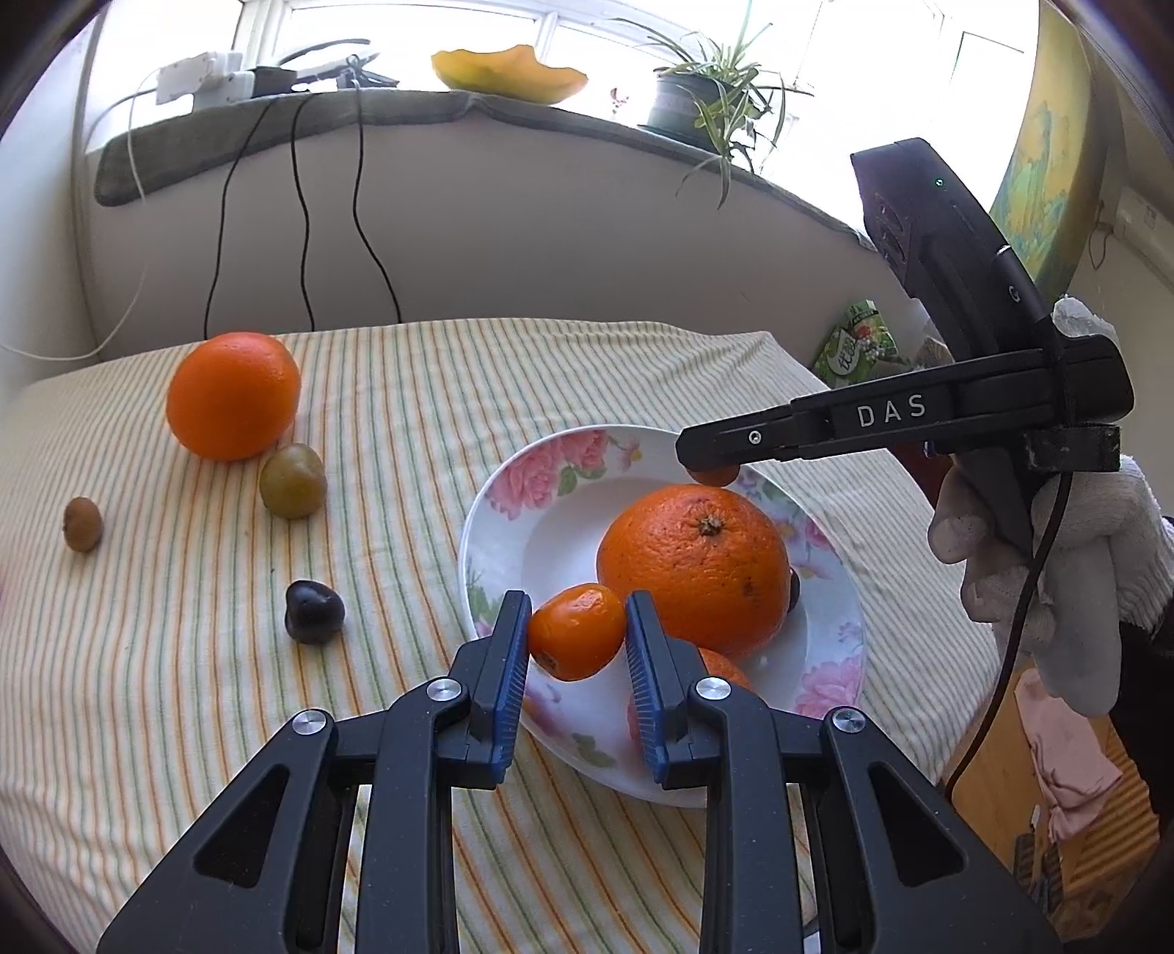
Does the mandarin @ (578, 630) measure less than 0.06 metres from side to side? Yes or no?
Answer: Yes.
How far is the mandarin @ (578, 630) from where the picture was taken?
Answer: Approx. 0.099 metres.
